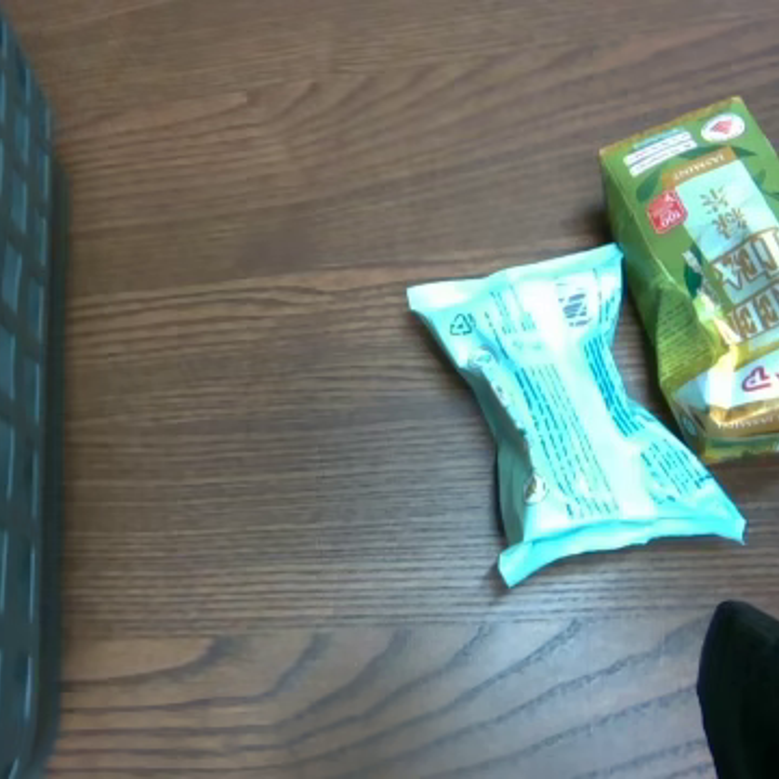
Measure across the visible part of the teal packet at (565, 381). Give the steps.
Real span ~ 11.5 cm
Edge pixels: (526, 264), (621, 545)
Span in pixels = sqrt((621 - 526)**2 + (545 - 264)**2) = 297 px
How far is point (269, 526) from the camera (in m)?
0.29
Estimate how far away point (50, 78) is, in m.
0.42
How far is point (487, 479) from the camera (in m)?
0.28
